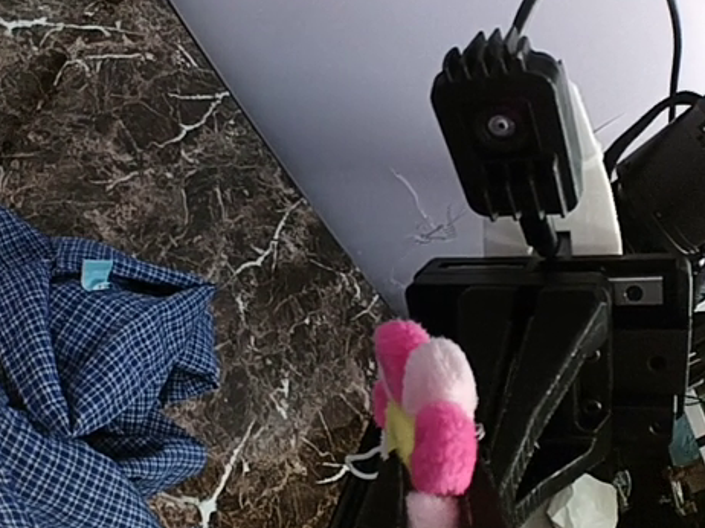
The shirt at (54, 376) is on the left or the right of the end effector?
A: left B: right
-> A
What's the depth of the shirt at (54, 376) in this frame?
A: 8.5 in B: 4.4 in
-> A
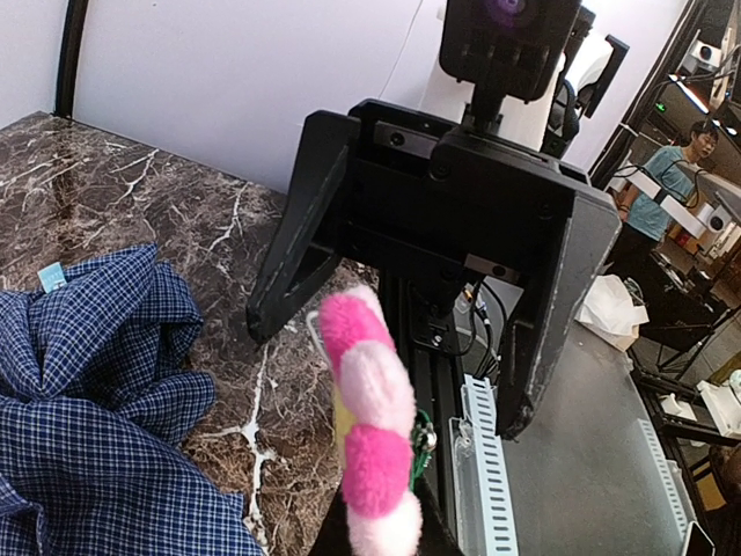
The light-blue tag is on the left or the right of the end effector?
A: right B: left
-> B
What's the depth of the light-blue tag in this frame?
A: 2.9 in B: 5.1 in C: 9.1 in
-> C
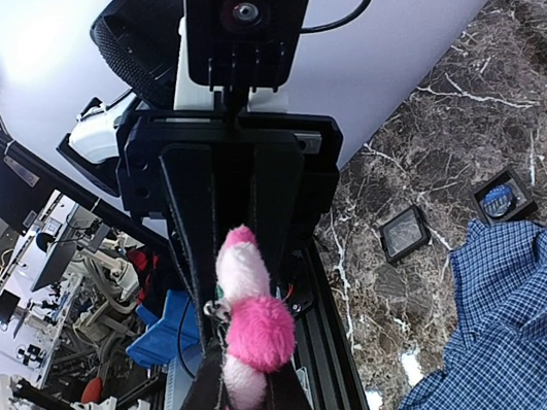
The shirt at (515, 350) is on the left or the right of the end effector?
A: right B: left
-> A
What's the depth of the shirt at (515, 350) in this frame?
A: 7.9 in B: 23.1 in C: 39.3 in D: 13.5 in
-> A
